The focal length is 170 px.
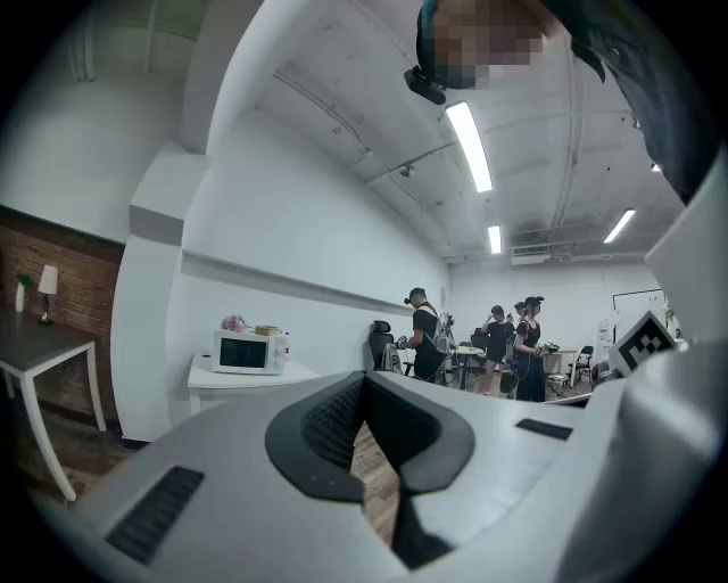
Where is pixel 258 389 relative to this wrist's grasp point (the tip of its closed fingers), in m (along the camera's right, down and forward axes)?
(-0.590, 0.527, 0.697)

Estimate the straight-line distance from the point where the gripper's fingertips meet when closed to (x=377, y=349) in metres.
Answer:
2.224

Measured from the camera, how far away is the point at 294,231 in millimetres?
1487

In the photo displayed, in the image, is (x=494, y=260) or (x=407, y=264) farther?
(x=494, y=260)

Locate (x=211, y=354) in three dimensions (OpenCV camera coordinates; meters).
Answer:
(-1.128, 0.501, 0.995)

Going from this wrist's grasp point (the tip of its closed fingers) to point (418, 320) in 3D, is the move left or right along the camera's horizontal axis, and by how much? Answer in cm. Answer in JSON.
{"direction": "right", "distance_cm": 60.2}

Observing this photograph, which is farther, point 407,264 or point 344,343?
point 407,264

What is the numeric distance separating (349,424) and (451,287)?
5.301m

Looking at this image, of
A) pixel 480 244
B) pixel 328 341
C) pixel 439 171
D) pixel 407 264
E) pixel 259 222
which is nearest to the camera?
pixel 259 222

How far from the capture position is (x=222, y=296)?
1140mm

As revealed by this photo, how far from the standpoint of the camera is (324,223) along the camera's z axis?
1746mm

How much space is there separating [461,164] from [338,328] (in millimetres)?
2772

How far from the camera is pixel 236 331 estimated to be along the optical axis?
0.865 meters

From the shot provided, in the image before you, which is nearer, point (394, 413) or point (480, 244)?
point (394, 413)

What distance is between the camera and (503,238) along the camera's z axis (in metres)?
3.386

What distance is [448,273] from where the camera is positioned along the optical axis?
477.8cm

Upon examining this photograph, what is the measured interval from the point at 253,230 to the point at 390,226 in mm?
2082

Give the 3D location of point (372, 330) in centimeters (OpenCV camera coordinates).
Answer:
(16.3, 61.2, 241.2)

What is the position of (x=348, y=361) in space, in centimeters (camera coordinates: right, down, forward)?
(-15.7, 92.2, 205.0)

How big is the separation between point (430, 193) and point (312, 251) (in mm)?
2238

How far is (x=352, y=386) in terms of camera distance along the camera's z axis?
0.303 ft

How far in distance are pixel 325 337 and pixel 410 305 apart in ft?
5.715

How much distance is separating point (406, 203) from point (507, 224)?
95.33 inches

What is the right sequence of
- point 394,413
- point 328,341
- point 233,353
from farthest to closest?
point 328,341
point 233,353
point 394,413

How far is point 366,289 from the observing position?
2168 millimetres

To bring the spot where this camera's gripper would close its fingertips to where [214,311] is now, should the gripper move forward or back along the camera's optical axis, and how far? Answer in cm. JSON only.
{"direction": "forward", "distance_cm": 97.7}

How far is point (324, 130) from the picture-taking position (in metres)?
1.514
